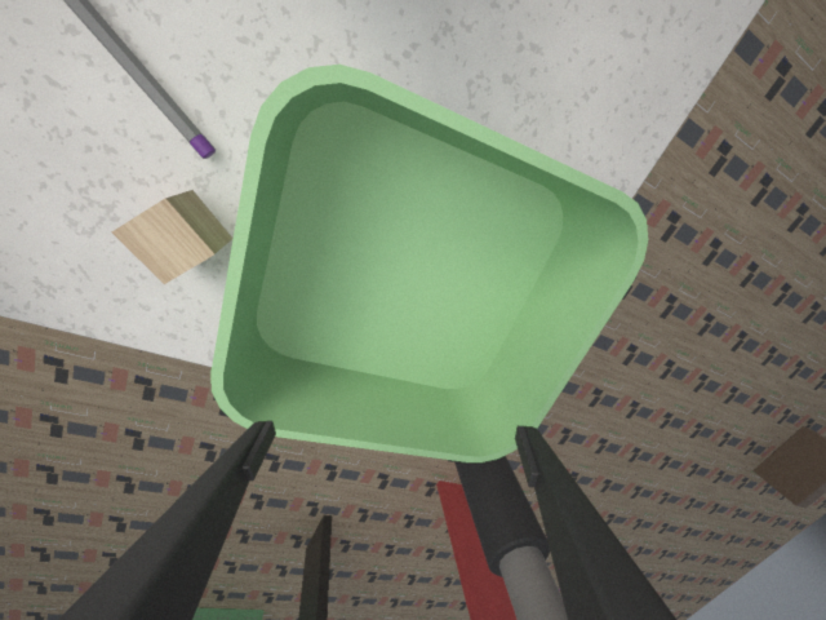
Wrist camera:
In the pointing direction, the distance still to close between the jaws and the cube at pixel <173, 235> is 10.5 cm.
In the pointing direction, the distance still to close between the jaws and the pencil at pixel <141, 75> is 13.5 cm.
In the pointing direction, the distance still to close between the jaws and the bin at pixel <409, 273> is 16.6 cm.
